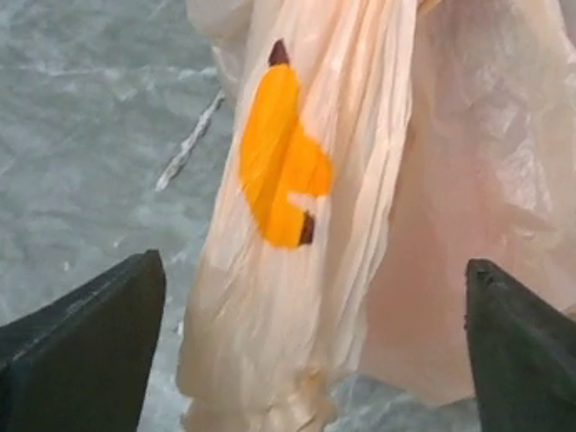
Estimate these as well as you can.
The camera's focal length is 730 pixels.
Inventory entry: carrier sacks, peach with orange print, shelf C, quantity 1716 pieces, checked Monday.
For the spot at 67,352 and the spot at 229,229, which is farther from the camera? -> The spot at 229,229.
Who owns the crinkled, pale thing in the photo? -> Can't tell from the photo
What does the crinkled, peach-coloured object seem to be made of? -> Thin plastic
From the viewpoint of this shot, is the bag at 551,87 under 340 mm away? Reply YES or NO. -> YES.
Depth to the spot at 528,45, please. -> 171 mm.
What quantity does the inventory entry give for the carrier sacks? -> 1716 pieces
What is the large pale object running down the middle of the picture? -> A bag
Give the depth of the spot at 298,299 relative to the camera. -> 135 mm.
